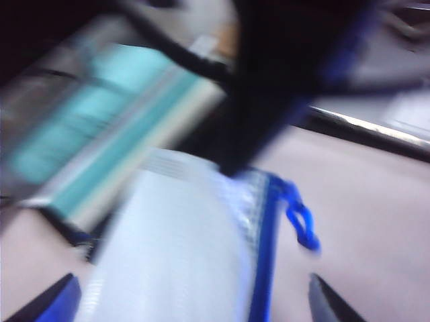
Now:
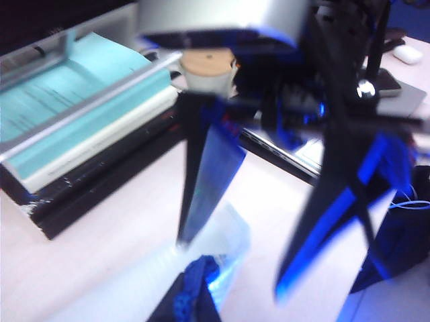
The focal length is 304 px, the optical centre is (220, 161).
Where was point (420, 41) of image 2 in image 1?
out of view
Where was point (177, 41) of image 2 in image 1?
moved
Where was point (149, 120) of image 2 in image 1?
[189, 124]
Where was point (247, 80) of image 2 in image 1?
moved
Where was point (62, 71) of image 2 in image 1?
[89, 94]
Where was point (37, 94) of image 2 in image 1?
[67, 124]
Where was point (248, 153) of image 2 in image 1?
[316, 137]
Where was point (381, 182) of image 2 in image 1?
moved
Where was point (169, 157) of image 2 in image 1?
hidden
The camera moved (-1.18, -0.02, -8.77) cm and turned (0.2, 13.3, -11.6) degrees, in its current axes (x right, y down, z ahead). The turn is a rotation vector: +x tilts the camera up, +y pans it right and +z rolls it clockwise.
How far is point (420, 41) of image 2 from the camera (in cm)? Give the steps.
Match in image 1: out of view, so can't triangulate
Depth ≈ 74.5 cm
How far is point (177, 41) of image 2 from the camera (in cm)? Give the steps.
Match in image 1: it moved, so can't triangulate
Depth ≈ 12.6 cm
